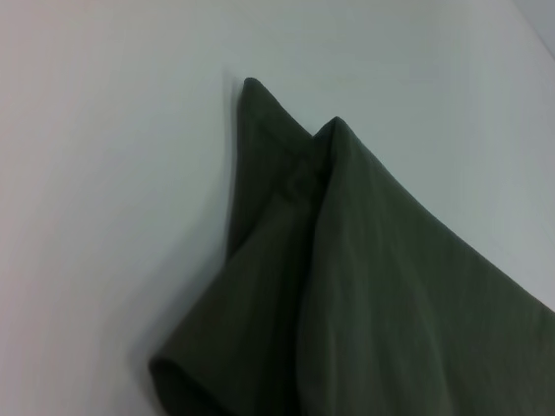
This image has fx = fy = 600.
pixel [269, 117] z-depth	29.8 cm.
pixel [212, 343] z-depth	19.9 cm.
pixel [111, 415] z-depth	18.0 cm.
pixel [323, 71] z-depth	37.4 cm.
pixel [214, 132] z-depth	27.0 cm.
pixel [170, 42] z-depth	27.2 cm.
